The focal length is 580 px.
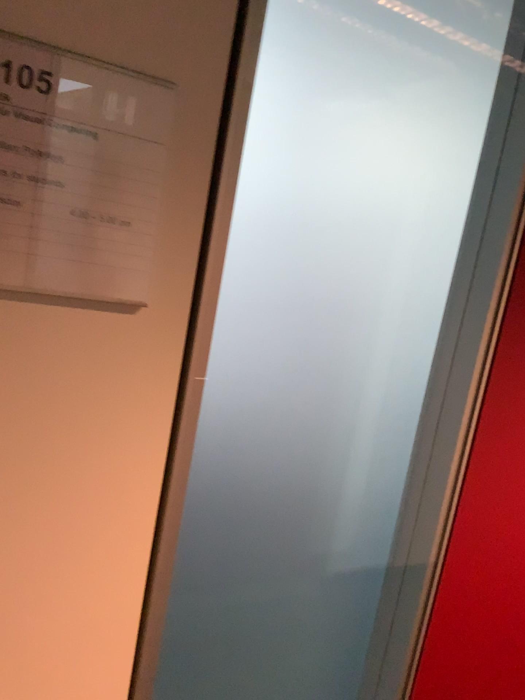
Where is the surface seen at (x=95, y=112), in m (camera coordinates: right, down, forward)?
(-0.15, -0.21, 0.53)

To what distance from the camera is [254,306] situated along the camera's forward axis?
774 millimetres

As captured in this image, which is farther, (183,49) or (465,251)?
(465,251)

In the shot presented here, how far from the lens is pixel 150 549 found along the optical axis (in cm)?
67

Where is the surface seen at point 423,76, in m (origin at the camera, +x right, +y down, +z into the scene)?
(0.23, -0.38, 0.83)

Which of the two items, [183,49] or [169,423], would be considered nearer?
[183,49]

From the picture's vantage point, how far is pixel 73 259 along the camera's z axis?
0.55 m

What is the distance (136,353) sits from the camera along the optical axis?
60 centimetres

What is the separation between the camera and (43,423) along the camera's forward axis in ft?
1.88

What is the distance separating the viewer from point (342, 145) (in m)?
0.78

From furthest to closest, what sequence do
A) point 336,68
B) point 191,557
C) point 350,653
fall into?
1. point 350,653
2. point 191,557
3. point 336,68

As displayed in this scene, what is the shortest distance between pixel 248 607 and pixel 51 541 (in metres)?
0.39

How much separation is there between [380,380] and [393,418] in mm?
78

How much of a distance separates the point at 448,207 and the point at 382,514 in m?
0.51

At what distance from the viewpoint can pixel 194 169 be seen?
1.94ft

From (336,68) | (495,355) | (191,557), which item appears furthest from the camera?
(495,355)

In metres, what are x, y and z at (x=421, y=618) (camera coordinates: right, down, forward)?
(0.25, 0.44, 0.92)

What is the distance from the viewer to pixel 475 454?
0.91 metres

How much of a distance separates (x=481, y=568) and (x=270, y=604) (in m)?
0.36

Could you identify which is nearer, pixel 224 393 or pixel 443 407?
pixel 224 393

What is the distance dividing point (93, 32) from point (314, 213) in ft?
1.18

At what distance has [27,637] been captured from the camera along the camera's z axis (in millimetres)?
617

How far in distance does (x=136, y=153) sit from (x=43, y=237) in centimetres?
12
